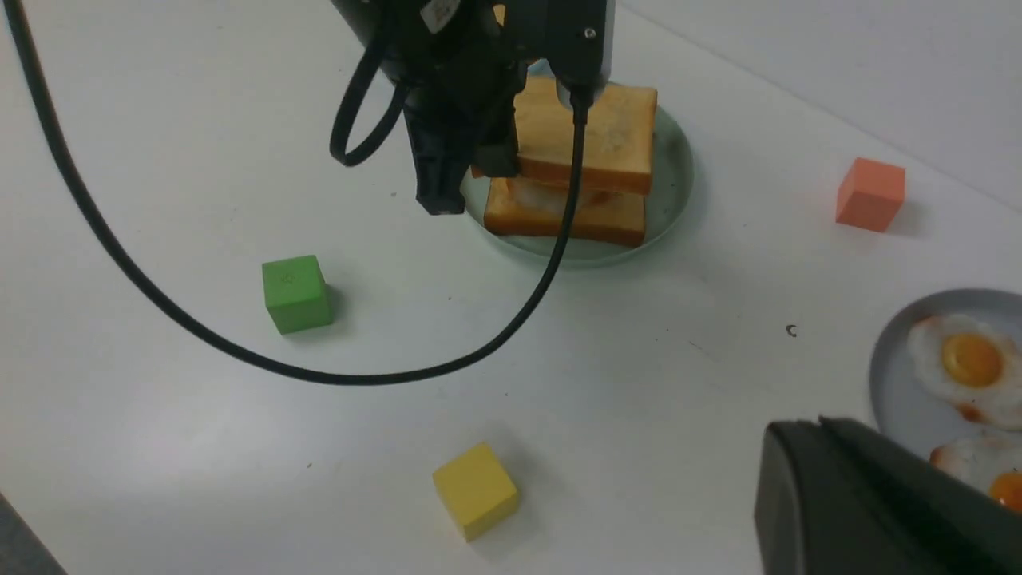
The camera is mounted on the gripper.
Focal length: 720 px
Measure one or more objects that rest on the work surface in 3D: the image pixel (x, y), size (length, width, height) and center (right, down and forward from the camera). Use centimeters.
1. green cube: [296, 298]; [3.7, 3.6, 3.5]; [-13.9, 0.6, 48.2] cm
2. orange cube: [871, 194]; [3.7, 3.4, 3.7]; [26.2, -6.7, 53.1] cm

